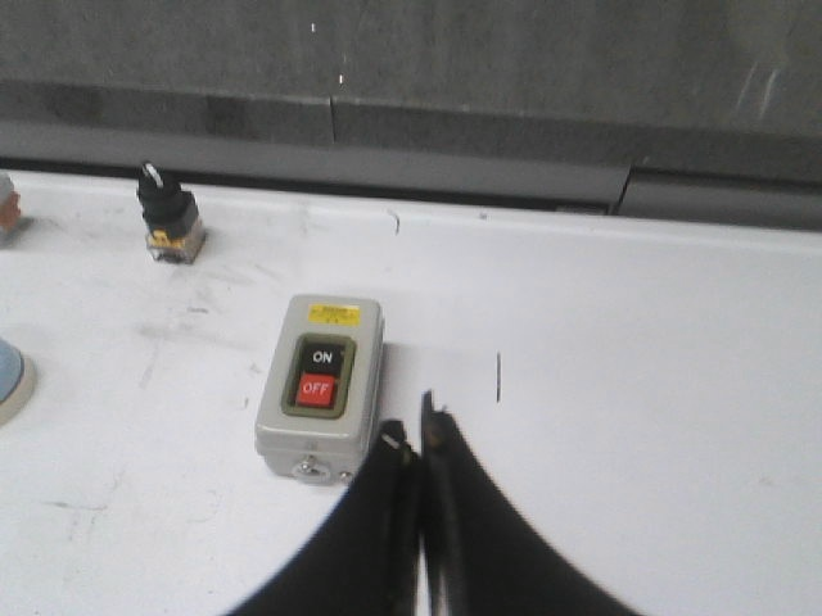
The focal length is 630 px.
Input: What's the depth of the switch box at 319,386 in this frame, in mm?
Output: 332
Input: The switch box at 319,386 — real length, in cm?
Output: 10.5
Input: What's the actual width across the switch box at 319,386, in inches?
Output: 2.3
